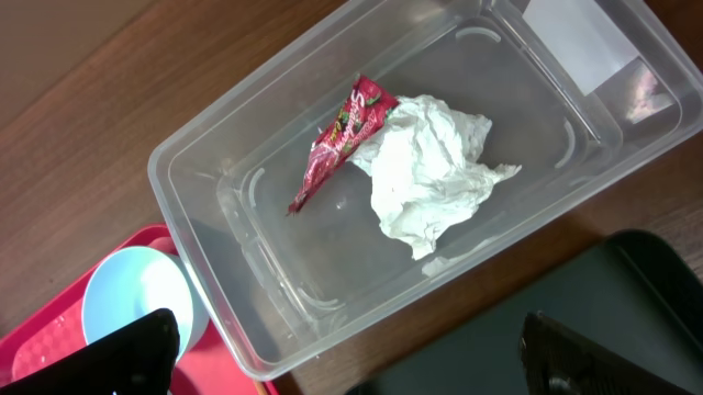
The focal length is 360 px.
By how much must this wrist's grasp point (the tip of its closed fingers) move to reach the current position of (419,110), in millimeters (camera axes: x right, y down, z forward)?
(54, -101, 178)

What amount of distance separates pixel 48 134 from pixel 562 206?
53.7 cm

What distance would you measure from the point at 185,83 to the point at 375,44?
0.22m

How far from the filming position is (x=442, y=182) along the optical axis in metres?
0.28

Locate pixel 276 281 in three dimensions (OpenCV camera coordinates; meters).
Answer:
(-0.068, 0.080, 0.334)

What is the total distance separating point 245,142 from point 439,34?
203 mm

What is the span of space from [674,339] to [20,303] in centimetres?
63.8

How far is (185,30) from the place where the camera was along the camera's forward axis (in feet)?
1.30

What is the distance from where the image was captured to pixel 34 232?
412mm

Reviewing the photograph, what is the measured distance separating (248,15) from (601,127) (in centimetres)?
35.2

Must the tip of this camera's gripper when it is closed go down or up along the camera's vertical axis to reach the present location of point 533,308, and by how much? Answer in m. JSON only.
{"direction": "down", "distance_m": 0.057}

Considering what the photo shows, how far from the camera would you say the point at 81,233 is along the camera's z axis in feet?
1.30

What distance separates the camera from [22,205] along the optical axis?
1.381ft

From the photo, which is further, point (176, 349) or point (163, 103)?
point (163, 103)

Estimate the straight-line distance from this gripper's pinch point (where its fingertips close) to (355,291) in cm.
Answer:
22.9

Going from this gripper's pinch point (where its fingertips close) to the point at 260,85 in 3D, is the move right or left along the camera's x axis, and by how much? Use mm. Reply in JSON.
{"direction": "left", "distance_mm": 63}

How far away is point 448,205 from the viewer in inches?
11.23

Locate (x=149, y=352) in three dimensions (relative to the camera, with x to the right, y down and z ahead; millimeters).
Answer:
(-46, 36, 82)

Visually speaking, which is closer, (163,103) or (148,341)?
(148,341)

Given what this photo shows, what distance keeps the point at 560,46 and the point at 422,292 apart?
21.3 centimetres

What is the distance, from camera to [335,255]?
32.6cm

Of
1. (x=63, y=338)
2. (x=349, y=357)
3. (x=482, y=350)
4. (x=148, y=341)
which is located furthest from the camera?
(x=63, y=338)

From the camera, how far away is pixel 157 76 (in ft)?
1.30

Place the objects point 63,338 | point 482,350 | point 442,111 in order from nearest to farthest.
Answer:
1. point 442,111
2. point 482,350
3. point 63,338

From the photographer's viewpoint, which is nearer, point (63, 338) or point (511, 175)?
point (511, 175)

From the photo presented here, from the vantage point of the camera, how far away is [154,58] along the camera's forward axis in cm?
40.1

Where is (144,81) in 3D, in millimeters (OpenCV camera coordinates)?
(-231, -130, 401)
